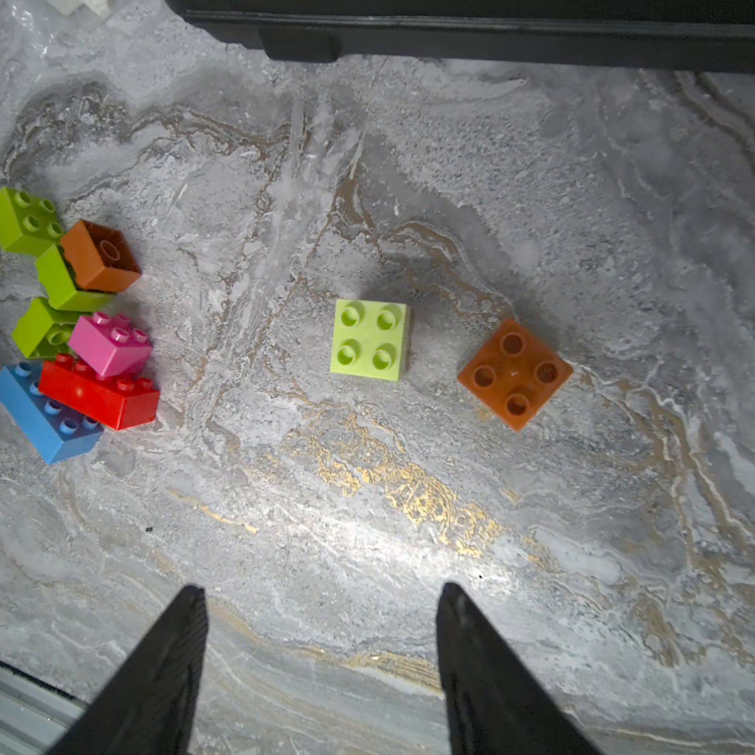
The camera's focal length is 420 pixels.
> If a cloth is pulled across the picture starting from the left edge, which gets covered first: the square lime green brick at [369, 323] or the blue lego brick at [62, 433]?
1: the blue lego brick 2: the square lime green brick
1
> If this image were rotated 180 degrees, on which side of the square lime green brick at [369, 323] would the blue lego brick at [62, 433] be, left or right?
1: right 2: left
1
